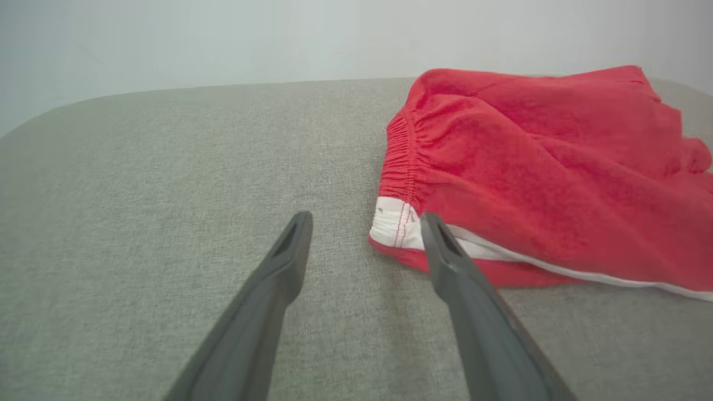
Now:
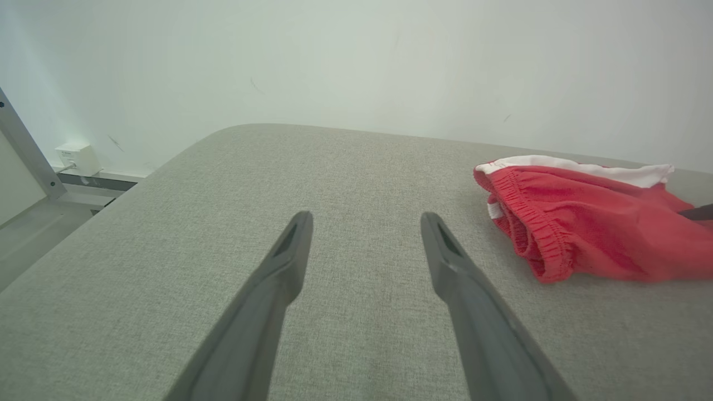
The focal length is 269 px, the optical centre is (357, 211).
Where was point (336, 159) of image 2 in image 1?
[173, 131]
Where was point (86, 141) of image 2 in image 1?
out of view
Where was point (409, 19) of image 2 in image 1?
out of view
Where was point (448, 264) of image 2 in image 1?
on the gripper
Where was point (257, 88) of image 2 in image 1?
[83, 52]
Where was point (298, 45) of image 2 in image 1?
out of view
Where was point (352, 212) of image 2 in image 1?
[178, 213]
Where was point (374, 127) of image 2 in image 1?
[259, 80]
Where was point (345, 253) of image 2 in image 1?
[157, 291]
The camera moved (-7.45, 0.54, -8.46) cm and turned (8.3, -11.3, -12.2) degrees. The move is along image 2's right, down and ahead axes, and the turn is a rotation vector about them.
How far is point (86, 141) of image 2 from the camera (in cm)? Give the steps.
In image 1: out of view, so can't triangulate
Depth by eye ≈ 77.8 cm
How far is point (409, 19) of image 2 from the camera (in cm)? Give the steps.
In image 1: out of view, so can't triangulate
Depth by eye ≈ 52.1 cm
